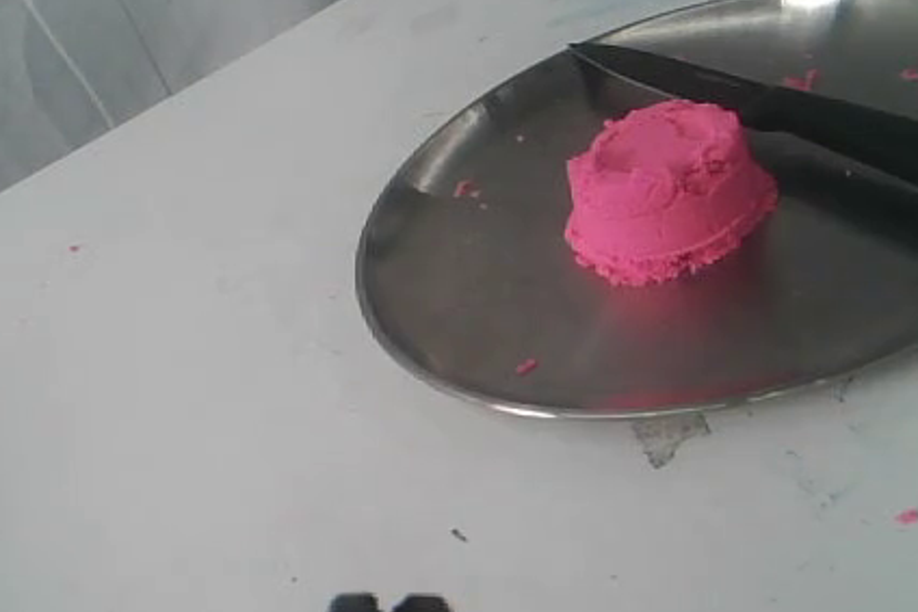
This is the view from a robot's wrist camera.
**Question:** Looking at the pink dough at (670,189), how wide is it? Tell me briefly.
**Answer:** Close to 69mm.

**Question:** Compute the depth of the pink dough at (670,189) in camera coordinates. Answer in a sentence.
**Answer:** It's 363mm away.

